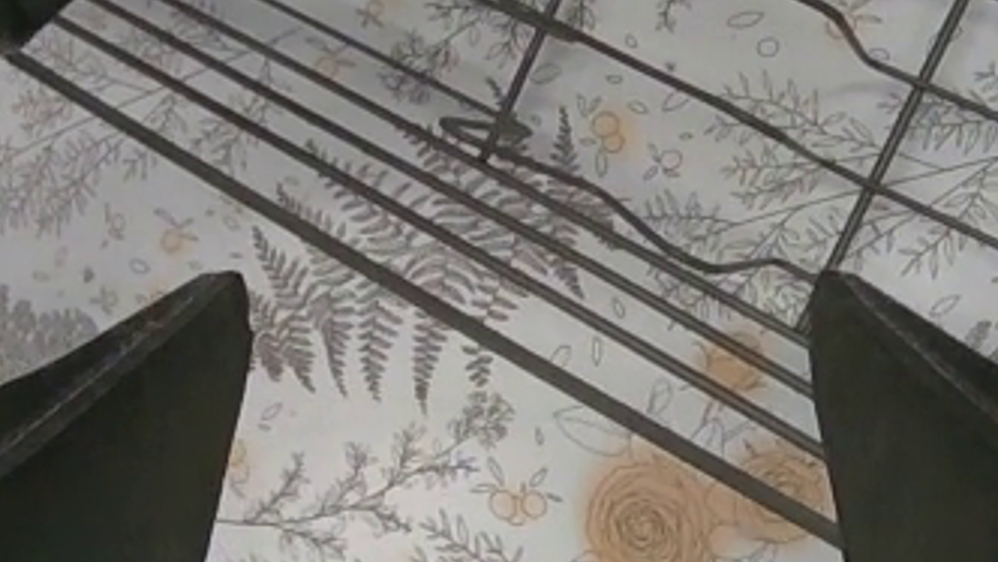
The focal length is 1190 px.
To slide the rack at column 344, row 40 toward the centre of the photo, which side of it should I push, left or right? Left
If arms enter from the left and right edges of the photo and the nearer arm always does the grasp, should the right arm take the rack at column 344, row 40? No
